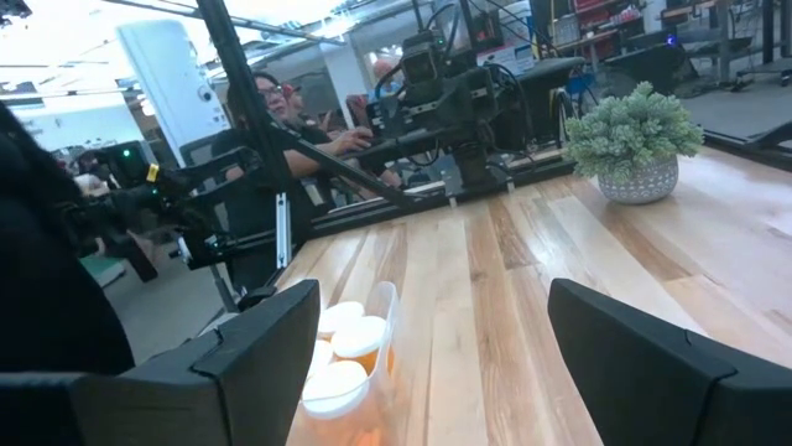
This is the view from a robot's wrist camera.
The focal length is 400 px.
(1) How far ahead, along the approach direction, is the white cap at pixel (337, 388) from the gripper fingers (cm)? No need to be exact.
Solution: 12cm
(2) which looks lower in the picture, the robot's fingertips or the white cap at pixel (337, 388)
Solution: The white cap at pixel (337, 388)
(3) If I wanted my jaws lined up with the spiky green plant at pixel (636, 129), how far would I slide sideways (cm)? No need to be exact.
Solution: Right 26cm
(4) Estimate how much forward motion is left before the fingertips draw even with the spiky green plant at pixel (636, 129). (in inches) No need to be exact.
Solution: 14in
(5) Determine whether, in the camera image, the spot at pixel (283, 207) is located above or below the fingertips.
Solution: Above
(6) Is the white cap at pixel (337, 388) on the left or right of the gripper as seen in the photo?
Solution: Left
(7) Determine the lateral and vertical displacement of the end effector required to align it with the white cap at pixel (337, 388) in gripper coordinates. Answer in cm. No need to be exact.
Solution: Left 5cm; down 14cm
